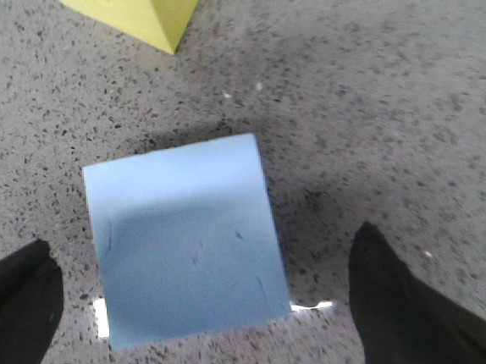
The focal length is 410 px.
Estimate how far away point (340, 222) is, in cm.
18.9
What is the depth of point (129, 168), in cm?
13.6
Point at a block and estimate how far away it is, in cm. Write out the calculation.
Position in the image: (190, 256)
Opposite edges: (169, 149), (202, 332)
Size in the image = sqrt((202 - 169)^2 + (332 - 149)^2) = 186 px
Actual size: about 5.9 cm
Depth = focal length * actual size / size in the image = 410 * 5.9 / 186 = 13.0 cm
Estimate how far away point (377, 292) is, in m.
0.09
